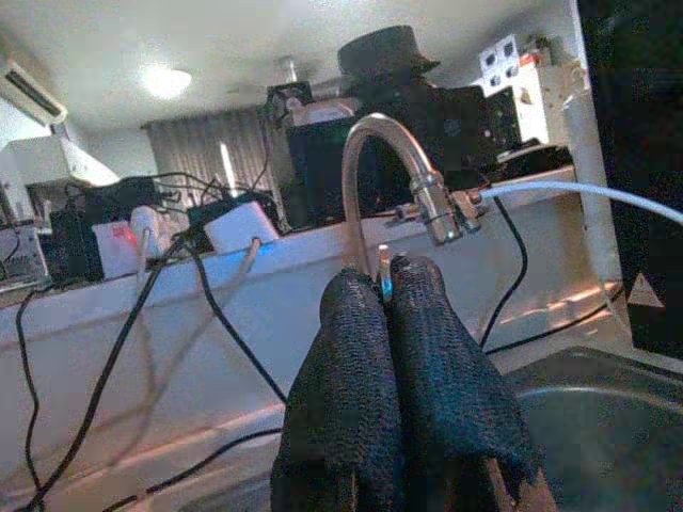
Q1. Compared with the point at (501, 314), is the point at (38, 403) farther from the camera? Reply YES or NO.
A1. NO

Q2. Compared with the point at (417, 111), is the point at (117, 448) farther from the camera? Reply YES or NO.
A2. NO

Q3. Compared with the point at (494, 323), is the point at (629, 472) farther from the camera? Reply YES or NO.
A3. NO

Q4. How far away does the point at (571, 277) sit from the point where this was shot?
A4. 643 millimetres

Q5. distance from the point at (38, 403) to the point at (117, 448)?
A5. 91 millimetres

